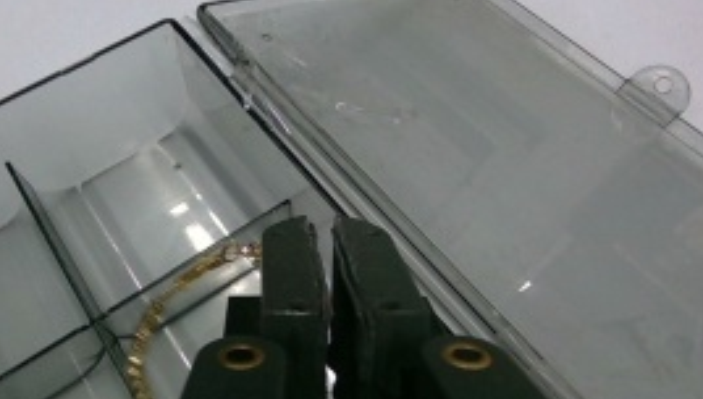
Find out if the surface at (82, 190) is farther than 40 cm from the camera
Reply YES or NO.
NO

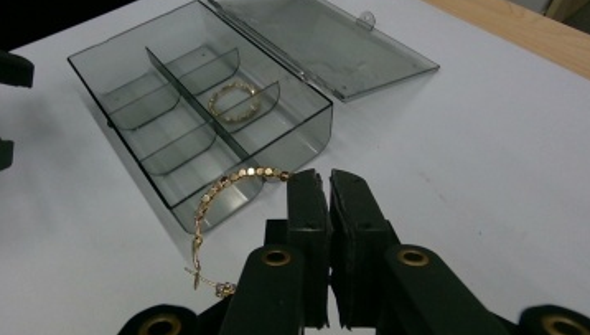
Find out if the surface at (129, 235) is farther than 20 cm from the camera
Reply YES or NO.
YES

